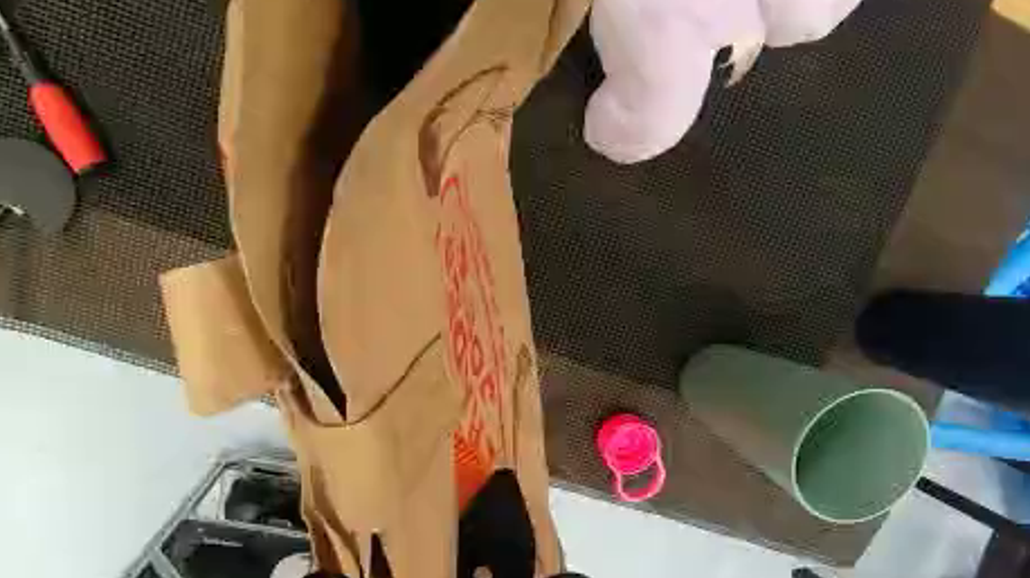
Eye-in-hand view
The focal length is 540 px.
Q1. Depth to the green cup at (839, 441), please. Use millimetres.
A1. About 382 mm.

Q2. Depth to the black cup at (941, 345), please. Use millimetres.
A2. About 415 mm.

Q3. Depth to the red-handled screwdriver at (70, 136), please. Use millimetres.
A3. About 392 mm.

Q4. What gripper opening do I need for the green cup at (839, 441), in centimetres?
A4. About 8.1 cm, judging by the image.

